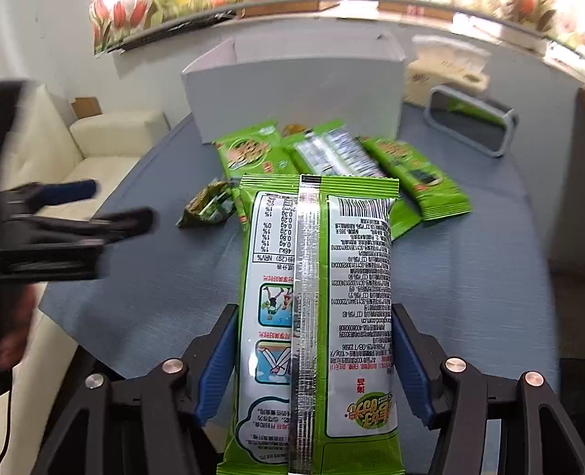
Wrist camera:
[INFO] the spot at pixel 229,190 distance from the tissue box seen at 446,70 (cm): 38.4
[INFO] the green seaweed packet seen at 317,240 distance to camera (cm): 11.6
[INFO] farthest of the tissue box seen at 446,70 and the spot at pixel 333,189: tissue box seen at 446,70
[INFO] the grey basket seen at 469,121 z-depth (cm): 31.9
